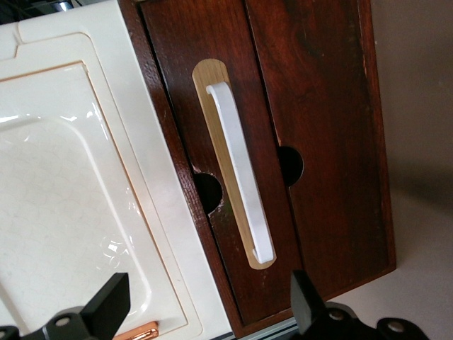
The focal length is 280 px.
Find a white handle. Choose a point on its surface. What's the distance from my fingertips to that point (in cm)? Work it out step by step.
Where the fingertips would meet: at (208, 261), depth ≈ 16.3 cm
White handle: at (221, 92), depth ≈ 20.5 cm
Forward = object depth - fingertip depth = 20.5 - 16.3 = 4.2 cm
Right of the fingertips ≈ 0.7 cm
Down from the fingertips ≈ -11.3 cm
Straight-line distance = √(forward² + right² + down²) = √(4.2² + 0.7² + (-11.3)²) = 12.1 cm
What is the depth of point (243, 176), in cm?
22.1
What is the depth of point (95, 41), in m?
0.206
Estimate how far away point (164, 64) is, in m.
0.220
